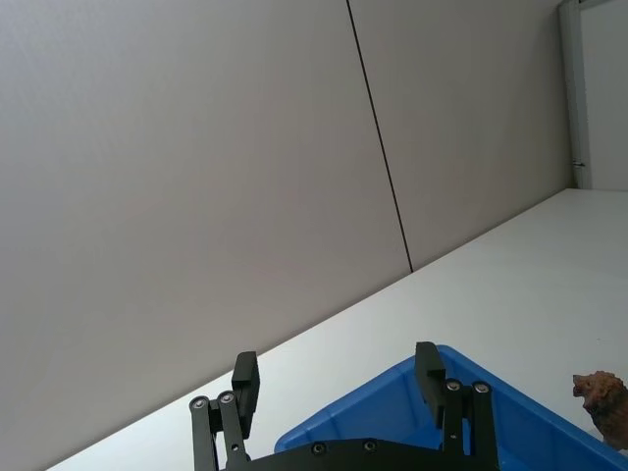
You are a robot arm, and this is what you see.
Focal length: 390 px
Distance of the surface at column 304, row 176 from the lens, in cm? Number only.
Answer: 54.9
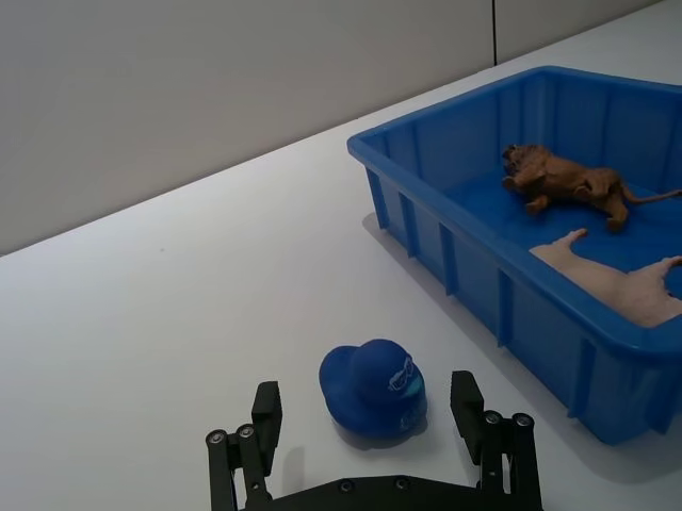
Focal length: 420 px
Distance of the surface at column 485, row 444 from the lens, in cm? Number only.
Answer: 14.6
